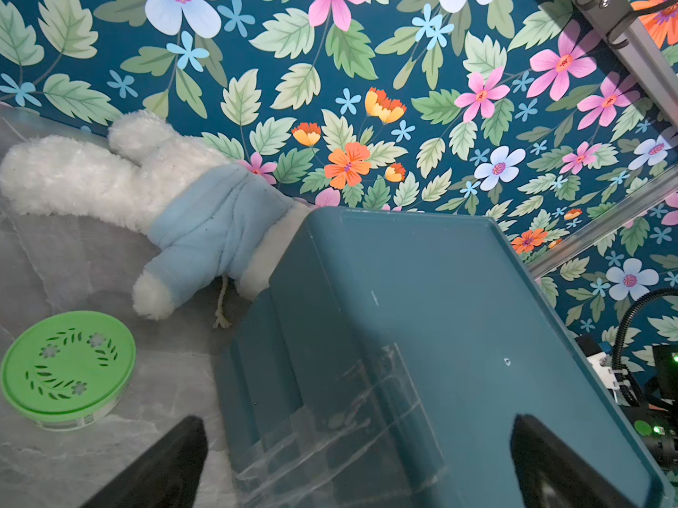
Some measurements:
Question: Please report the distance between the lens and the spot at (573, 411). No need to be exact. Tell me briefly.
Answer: The spot at (573, 411) has a depth from the camera of 7 in.

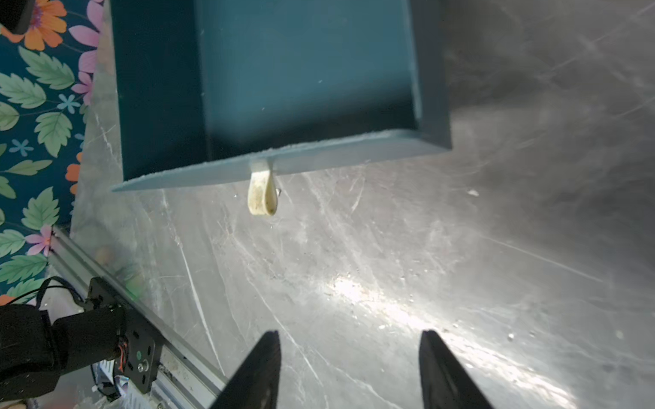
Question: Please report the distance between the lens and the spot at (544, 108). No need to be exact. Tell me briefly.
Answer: The spot at (544, 108) has a depth from the camera of 7 in.

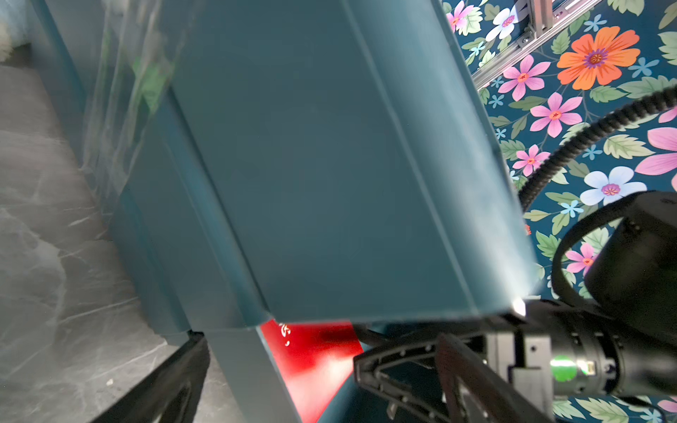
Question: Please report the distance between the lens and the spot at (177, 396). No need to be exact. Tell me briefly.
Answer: The spot at (177, 396) has a depth from the camera of 3 in.

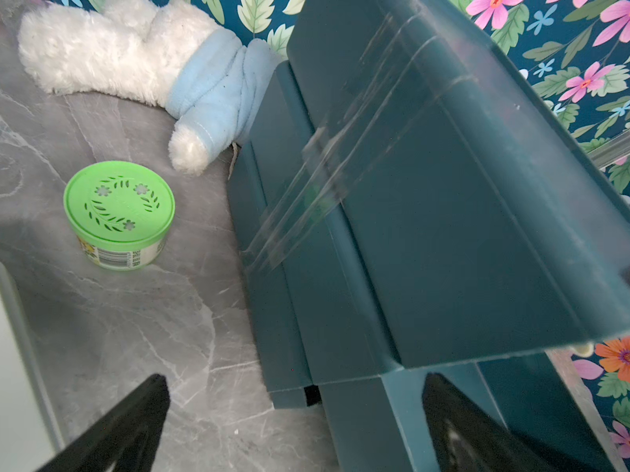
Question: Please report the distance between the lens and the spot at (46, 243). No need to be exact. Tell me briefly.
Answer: The spot at (46, 243) has a depth from the camera of 7 in.

